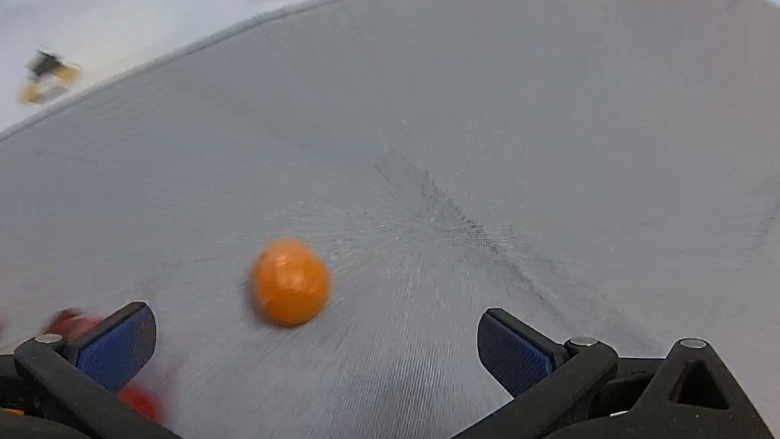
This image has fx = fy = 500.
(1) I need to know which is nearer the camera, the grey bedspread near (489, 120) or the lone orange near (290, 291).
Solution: lone orange
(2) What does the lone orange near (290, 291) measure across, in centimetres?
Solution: 3.5
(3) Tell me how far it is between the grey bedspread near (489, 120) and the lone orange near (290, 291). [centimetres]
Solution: 17.4
